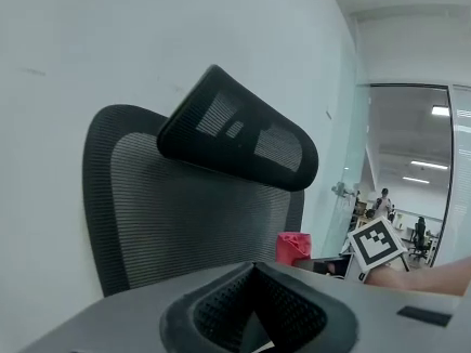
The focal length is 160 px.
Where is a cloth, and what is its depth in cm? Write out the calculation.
Position in the image: (293, 246)
Edge pixels: (276, 249), (311, 249)
Span in pixels = 311 - 276 = 35 px
Physical span ≈ 6.8 cm
Depth = focal length * physical span / span in pixels = 160 * 6.8 / 35 = 31.1 cm
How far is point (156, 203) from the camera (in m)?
0.227
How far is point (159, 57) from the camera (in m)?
0.261
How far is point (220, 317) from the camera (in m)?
0.072
